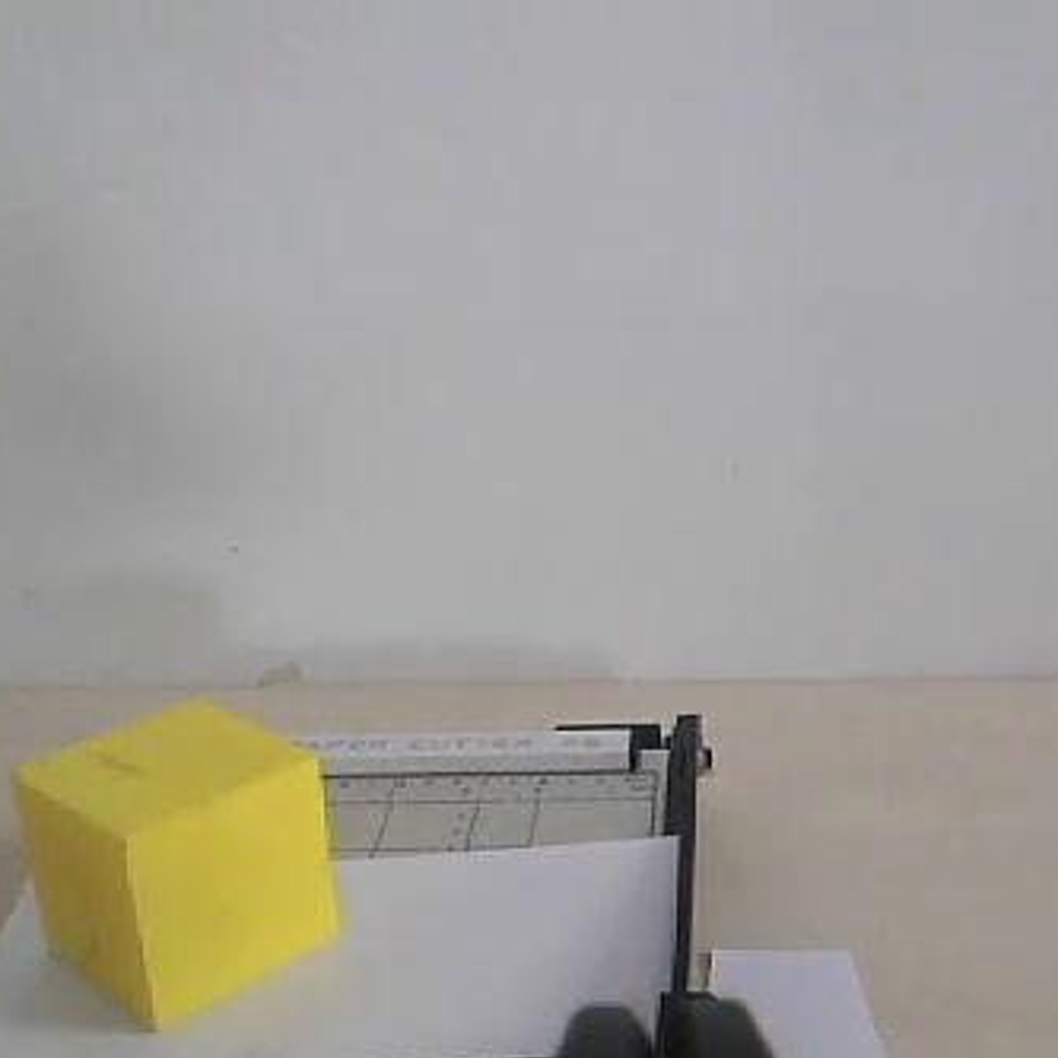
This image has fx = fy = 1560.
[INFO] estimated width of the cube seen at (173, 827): 3.3 inches
